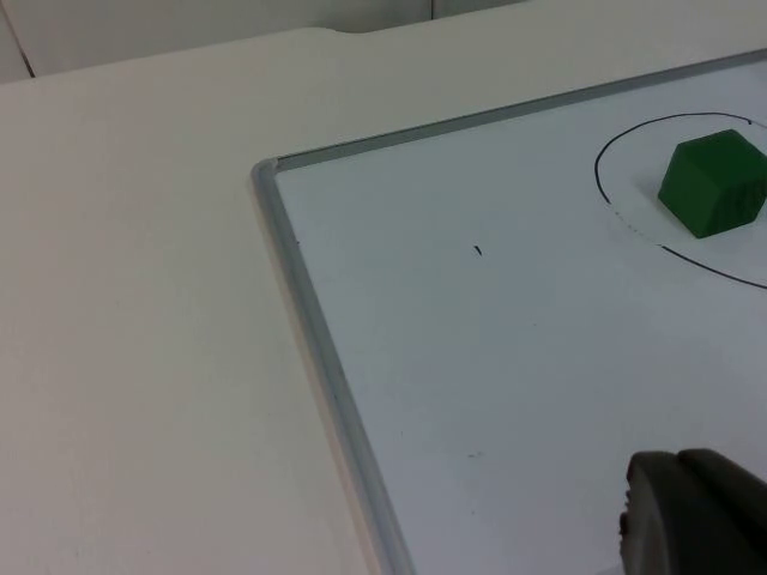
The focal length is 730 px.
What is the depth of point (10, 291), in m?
0.504
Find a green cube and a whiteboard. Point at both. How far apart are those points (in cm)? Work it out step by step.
Green cube: at (714, 182), depth ≈ 49.0 cm
Whiteboard: at (523, 326), depth ≈ 47.4 cm
Offset in the image plane ≈ 16.0 cm
Depth offset = 49.0 − 47.4 = 1.6 cm
Distance = √(offset in the image plane² + depth offset²) = √(16.0² + 1.6²) = 16.1 cm
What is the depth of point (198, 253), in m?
0.526
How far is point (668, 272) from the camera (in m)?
0.503
